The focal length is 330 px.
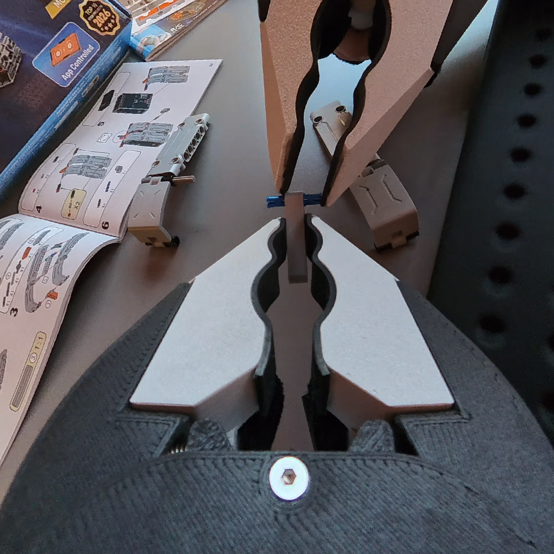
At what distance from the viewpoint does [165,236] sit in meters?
0.215

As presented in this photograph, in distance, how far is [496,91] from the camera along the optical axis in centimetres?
16.3

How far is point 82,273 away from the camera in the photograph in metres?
0.247

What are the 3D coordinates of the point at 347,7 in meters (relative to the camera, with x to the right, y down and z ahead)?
(0.032, -0.121, 0.134)

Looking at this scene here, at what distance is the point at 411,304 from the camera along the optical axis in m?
0.086

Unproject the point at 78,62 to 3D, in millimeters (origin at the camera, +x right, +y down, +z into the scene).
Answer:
(-170, -188, 281)

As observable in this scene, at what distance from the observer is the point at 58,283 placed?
22.5 cm

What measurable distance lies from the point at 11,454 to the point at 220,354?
0.698 feet

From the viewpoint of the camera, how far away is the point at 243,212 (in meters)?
0.218

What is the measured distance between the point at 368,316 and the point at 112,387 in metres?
0.060

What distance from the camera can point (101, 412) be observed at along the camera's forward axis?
0.068 meters

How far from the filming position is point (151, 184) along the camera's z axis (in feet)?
0.719

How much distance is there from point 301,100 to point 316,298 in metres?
0.079

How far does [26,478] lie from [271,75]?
132 mm

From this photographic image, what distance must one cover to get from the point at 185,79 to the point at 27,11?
126 millimetres

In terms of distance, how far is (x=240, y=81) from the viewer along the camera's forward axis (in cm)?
26.7

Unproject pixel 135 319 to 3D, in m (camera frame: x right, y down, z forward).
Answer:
(-0.087, 0.024, 0.217)
